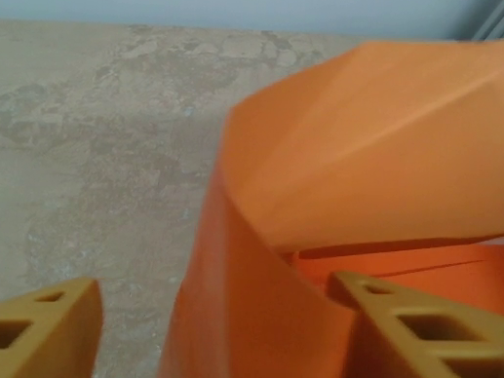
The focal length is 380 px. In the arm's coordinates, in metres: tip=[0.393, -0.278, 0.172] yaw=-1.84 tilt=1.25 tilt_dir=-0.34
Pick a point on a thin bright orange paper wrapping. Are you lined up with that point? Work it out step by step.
Thin bright orange paper wrapping: at (381, 154)
Spot straight below the gripper: below the picture
Gap right in the picture ≈ 0.033 m
Gap up in the picture ≈ 0.022 m
Picture right, in the arm's axes = (cos(yaw), sin(yaw)) = (cos(-1.84), sin(-1.84)) = (-0.266, -0.964)
Picture up, in the arm's axes = (-sin(yaw), cos(yaw)) = (0.964, -0.266)
Move = gap right × picture right + gap up × picture up = 0.033 × (-0.266, -0.964) + 0.022 × (0.964, -0.266) = (0.012, -0.038) m
Goal = tip + move = (0.393, -0.278) + (0.012, -0.038) = (0.405, -0.316) m
Distance to move = √(0.012² + (-0.038)²) = 0.040 m
Lined up (within 0.02 m)? 0.040 ≥ 0.02, so no
